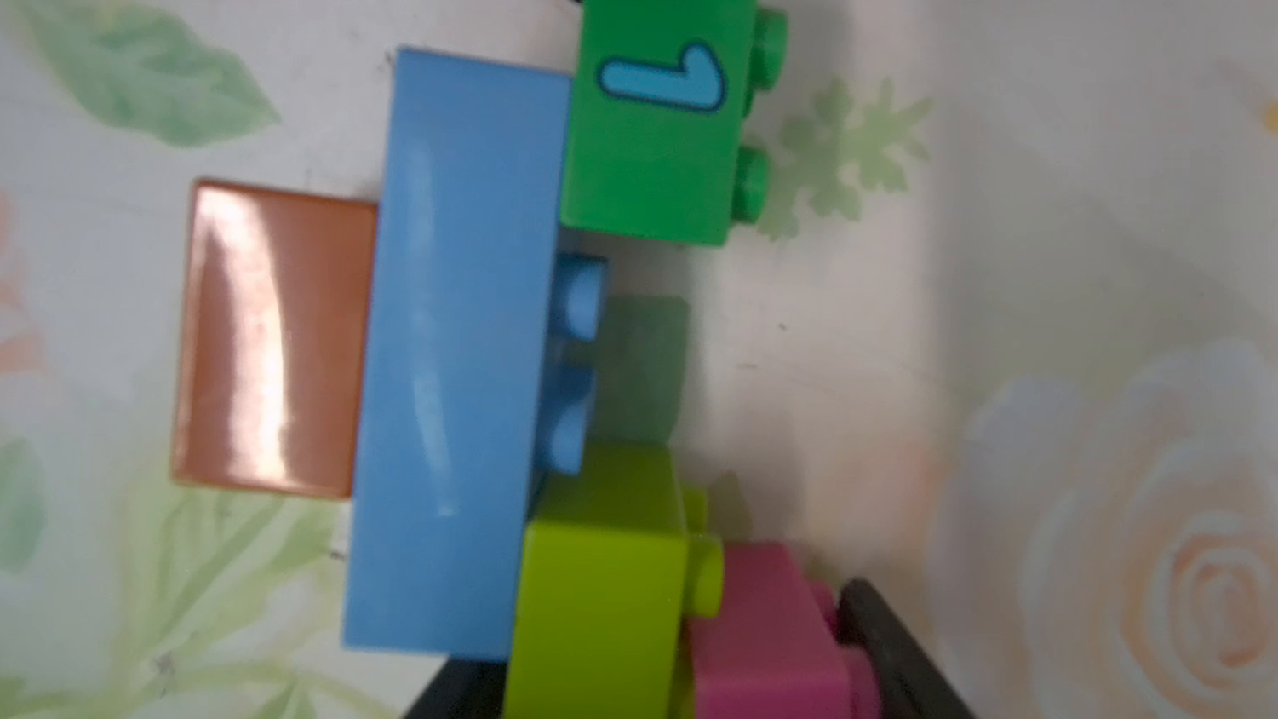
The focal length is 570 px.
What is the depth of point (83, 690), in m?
0.095
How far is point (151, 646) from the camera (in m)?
0.096
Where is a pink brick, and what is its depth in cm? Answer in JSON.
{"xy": [766, 660], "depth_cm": 7.4}
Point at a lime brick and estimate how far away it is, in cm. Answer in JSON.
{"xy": [599, 608], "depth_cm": 6.9}
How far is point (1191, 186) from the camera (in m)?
0.107
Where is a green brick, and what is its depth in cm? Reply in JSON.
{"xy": [660, 78], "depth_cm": 6.7}
